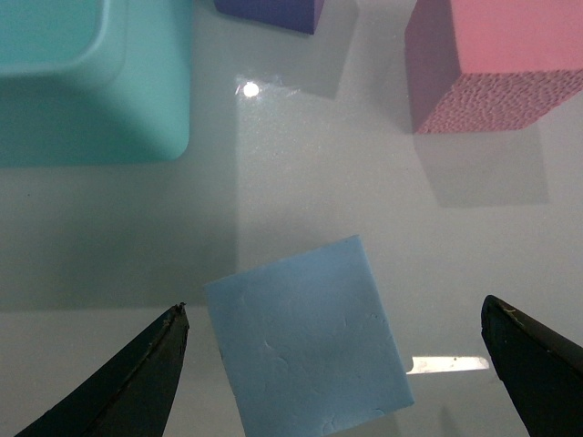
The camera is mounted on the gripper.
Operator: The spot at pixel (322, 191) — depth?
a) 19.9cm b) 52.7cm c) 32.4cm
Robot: a
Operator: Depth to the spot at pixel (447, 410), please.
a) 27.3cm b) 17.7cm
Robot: b
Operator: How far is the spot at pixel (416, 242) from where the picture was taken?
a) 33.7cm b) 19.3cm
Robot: b
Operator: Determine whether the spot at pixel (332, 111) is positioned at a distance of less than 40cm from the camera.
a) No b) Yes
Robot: b
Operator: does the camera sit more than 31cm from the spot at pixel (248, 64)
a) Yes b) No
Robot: b
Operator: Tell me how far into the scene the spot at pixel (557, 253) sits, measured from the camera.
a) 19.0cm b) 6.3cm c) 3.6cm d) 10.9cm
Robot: a
